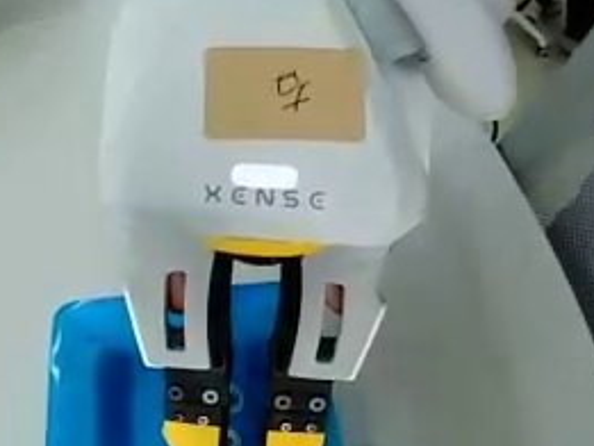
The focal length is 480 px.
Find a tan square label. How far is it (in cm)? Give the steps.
Position in the image: (267, 94)
Edges: (205, 94), (365, 94)
Size in pixels = 365 - 205 = 160 px
Actual size ~ 2.5 cm
Depth = focal length * actual size / size in pixels = 480 * 2.5 / 160 = 7.5 cm
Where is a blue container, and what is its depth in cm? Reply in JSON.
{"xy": [105, 397], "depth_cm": 23.5}
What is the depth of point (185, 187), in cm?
7.5
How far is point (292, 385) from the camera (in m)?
0.155
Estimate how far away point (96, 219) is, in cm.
31.2
